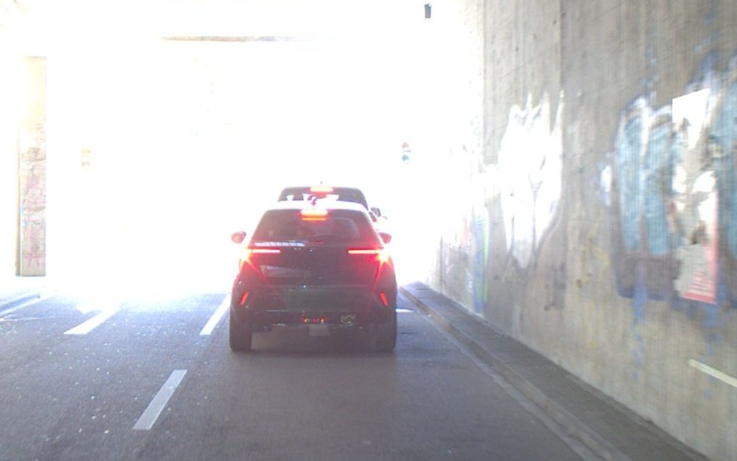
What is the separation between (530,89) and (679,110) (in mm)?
5074

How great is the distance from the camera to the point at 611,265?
9481mm

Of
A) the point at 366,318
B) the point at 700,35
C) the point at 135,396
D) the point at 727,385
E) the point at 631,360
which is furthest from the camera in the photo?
the point at 366,318

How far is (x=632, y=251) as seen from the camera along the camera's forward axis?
347 inches

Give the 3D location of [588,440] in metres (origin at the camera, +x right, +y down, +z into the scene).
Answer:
(1.49, 1.36, 8.22)

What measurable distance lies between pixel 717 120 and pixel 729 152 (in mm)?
350

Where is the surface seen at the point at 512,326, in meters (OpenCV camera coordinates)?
(1.63, 1.04, 13.83)

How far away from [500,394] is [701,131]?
11.4 feet

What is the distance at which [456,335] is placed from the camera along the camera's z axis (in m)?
14.9

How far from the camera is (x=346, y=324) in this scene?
43.6ft

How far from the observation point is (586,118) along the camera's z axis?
10352 mm

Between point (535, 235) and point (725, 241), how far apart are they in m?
5.49

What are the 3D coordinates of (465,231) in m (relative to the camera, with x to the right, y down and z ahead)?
(1.40, 0.02, 17.59)

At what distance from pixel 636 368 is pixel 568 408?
587 mm

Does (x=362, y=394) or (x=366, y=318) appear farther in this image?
(x=366, y=318)

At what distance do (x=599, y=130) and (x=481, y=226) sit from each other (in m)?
6.38

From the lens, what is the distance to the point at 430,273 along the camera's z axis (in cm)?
2238

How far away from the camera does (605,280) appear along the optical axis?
9687 millimetres

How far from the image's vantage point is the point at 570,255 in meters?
10.9

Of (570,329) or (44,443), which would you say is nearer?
(44,443)

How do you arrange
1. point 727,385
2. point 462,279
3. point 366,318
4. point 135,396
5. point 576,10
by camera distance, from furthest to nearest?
1. point 462,279
2. point 366,318
3. point 576,10
4. point 135,396
5. point 727,385

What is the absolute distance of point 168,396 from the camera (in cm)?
986
